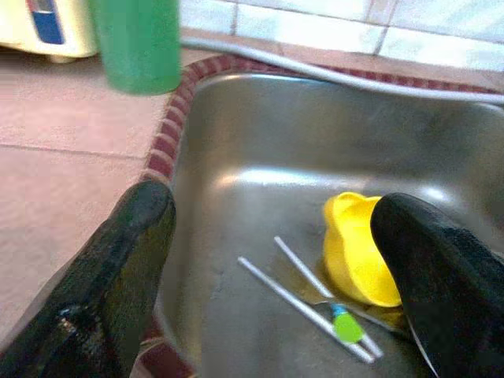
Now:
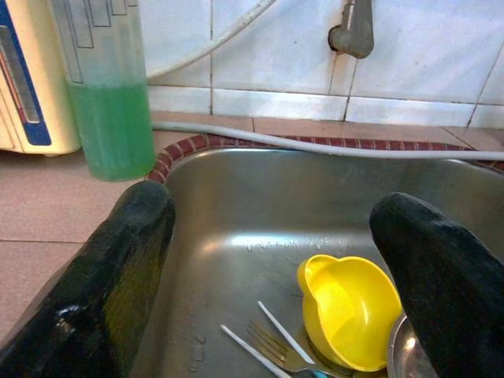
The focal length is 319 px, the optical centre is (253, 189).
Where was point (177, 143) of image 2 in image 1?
[202, 61]
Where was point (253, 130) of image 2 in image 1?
[283, 55]
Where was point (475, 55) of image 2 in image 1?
out of view
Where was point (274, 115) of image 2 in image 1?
[302, 42]
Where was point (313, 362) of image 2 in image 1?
[331, 296]
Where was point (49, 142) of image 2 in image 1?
[63, 41]
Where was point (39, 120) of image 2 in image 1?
[52, 11]
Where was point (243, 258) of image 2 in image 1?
[260, 194]
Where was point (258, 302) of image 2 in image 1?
[276, 237]
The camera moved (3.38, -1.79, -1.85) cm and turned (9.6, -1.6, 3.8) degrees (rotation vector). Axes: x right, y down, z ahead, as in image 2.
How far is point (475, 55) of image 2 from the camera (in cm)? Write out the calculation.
In image 1: out of view, so can't triangulate
Depth ~ 41.7 cm
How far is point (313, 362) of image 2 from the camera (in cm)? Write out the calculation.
In image 1: (331, 296)
Lens distortion: small
Without the rotation = (331, 296) rotated by (-9.6, 1.6, -3.8) degrees = (356, 354)
Disparity in x = 356 - 313 = 43 px
Pixels from centre = 356 - 253 = 103 px
Depth = (focal length * move right - pixels from centre * move ahead) / disparity = (319 * 3.38 - 103 * (-1.85)) / 43 = (1078.22 - (-190.55)) / 43 = 1268.77 / 43 = 29.5 cm
